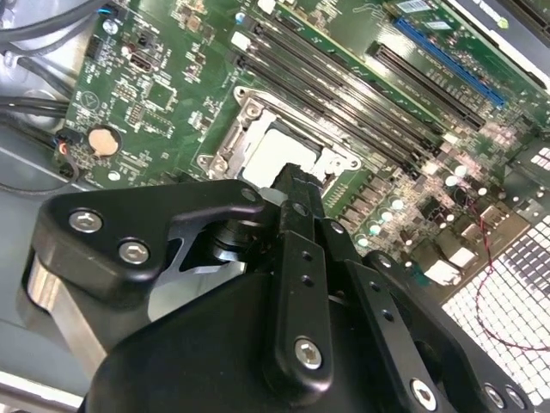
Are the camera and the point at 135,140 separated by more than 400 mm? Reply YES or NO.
NO
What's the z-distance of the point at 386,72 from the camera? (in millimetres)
It's 215 mm away.
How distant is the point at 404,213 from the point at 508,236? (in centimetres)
The distance is about 7.1 cm.
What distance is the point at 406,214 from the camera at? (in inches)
Depth: 10.5 in.
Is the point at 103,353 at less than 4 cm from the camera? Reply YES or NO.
NO
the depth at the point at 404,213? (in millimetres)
Maybe 266 mm.
